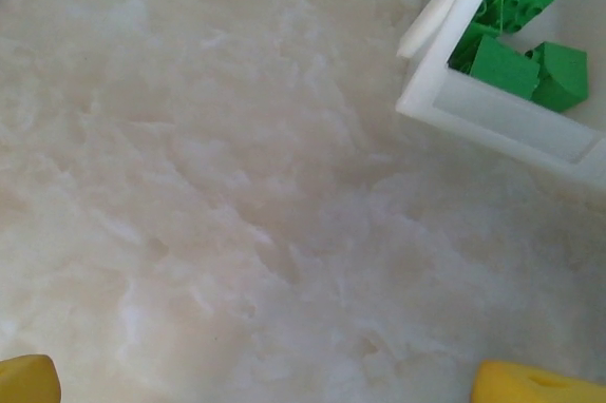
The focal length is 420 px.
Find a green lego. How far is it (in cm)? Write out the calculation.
Position in the image: (562, 88)
Endpoints: (539, 78), (587, 75)
Apparent span = √((587 − 539)² + (78 − 75)²) = 48 px
True span ≈ 2.9 cm
Distance from the camera = focal length × true span / apparent span = 420 × 2.9 / 48 = 25.4 cm
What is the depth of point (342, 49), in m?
0.255
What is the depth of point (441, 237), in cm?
24.2
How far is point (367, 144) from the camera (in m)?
0.245
